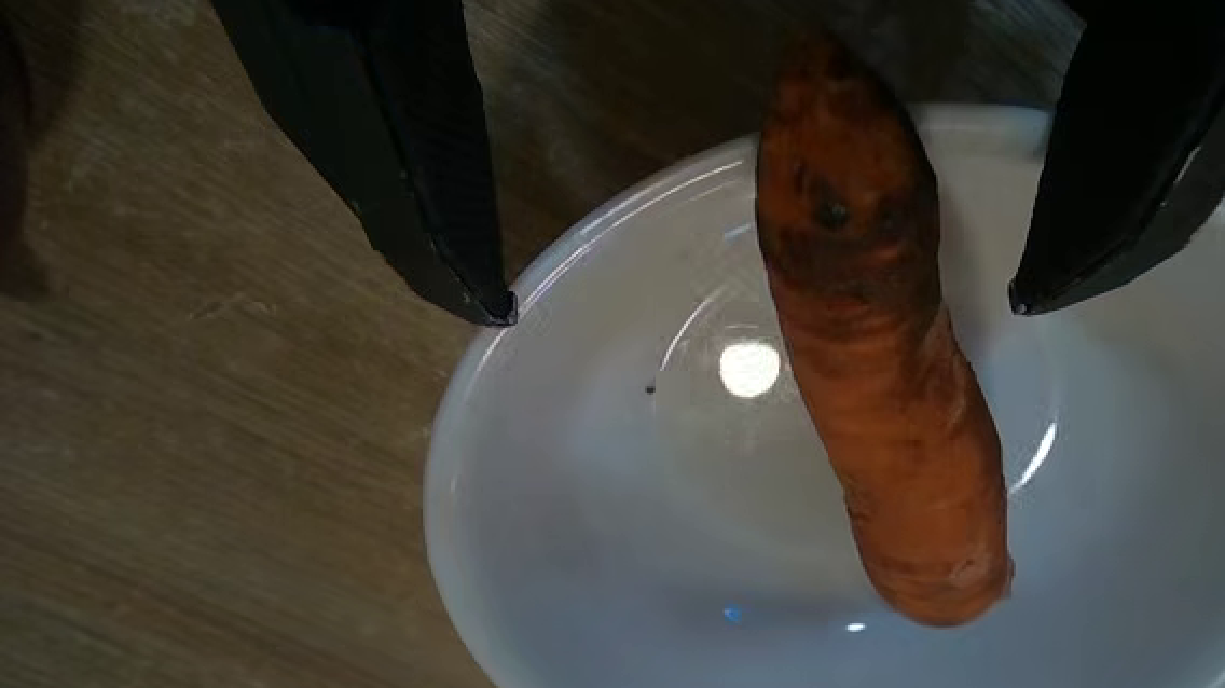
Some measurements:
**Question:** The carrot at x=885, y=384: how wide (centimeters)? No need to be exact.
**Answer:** 2

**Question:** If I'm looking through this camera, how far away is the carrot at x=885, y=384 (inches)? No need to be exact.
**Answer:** 5

